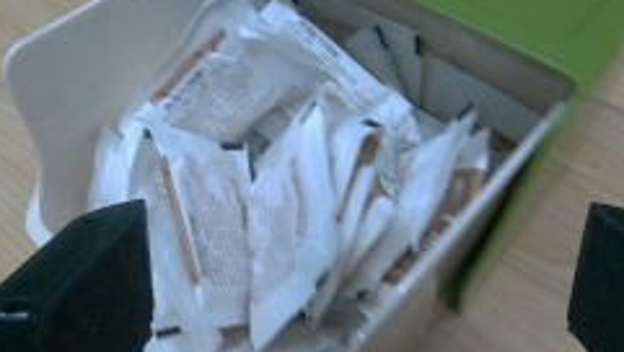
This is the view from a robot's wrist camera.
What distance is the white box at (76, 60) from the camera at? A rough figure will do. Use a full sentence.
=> Along the camera's viewing axis, the white box at (76, 60) is 187 millimeters out.
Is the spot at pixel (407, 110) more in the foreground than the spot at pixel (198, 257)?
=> no
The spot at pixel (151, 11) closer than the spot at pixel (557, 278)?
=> yes
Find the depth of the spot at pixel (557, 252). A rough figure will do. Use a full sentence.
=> The depth of the spot at pixel (557, 252) is 260 millimeters.
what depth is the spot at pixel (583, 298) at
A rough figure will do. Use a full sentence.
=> The scene depth at the spot at pixel (583, 298) is 93 millimeters.
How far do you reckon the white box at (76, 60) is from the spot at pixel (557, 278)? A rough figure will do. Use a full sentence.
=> distance from the white box at (76, 60) to the spot at pixel (557, 278) is roughly 216 millimeters
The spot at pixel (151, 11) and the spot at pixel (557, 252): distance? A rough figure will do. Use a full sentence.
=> The vector from the spot at pixel (151, 11) to the spot at pixel (557, 252) has a length of 203 millimeters.
